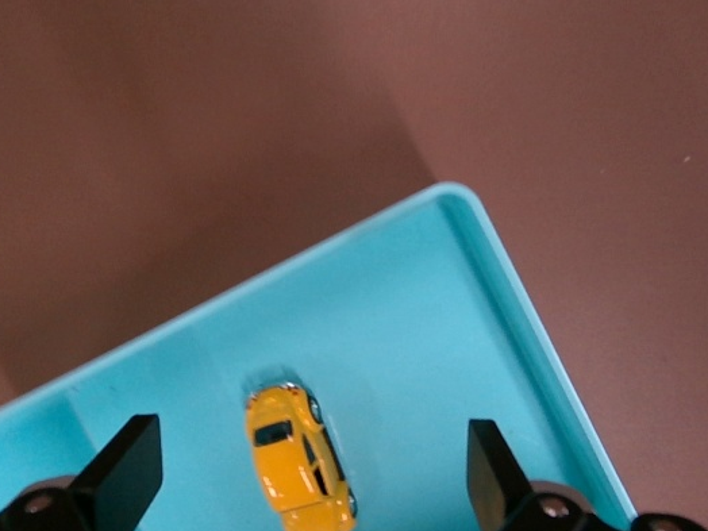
**is the gripper right of the turquoise bin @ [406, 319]
Yes or no?**
No

**From the tips of the fingers, how far is it to the yellow beetle car?**
16.5cm

**how far do I still have to push forward to be even with the turquoise bin**
16.2cm

